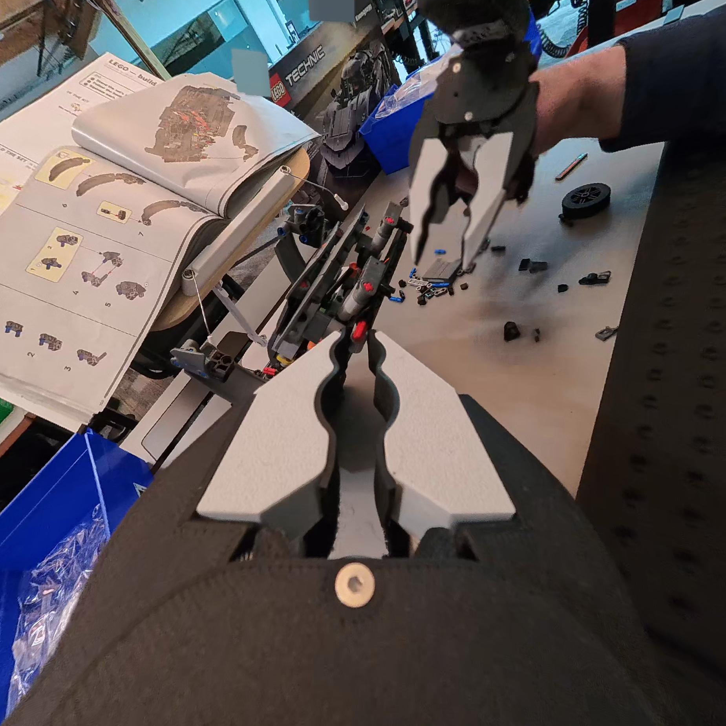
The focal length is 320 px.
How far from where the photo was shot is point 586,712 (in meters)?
0.038

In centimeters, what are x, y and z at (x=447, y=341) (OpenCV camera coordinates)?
(9.1, -2.4, 34.4)

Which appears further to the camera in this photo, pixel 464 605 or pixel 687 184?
pixel 687 184

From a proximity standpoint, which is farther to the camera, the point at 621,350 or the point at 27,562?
the point at 27,562

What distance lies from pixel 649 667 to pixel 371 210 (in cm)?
69.1

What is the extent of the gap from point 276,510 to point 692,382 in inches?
10.30

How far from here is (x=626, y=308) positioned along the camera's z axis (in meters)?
0.259

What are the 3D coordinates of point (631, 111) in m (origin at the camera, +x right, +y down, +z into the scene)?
(0.231, -0.217, 0.279)

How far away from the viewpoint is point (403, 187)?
0.628 metres

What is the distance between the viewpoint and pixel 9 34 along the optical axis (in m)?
4.256

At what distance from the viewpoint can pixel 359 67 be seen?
64.8cm

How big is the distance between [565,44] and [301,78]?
9.076ft

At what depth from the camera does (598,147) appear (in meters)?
0.409

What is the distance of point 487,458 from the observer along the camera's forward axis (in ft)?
0.245

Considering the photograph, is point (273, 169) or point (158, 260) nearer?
point (158, 260)

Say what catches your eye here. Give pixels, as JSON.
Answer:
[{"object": "dark half-built lego model", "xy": [340, 274]}]

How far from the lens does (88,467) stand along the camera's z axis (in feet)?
1.473

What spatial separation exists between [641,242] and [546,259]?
0.251 ft
